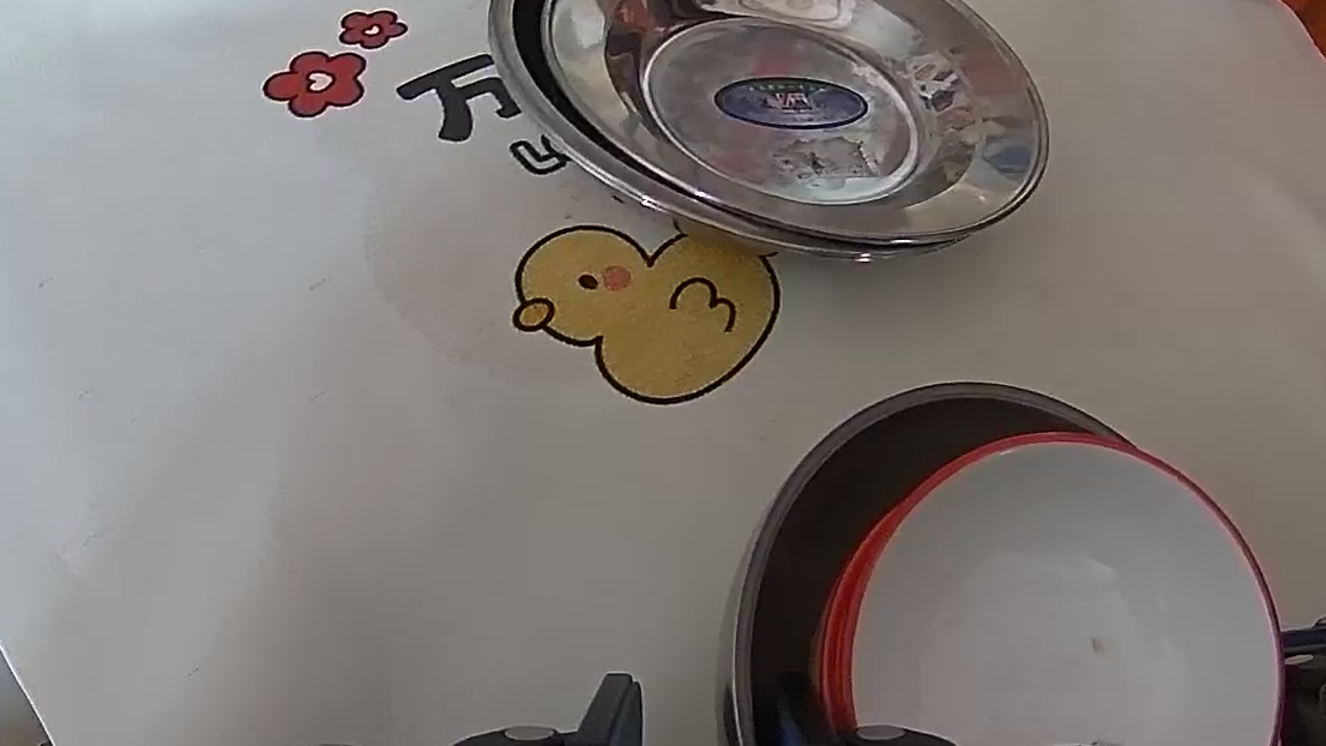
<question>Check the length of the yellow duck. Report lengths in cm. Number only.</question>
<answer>6.7</answer>
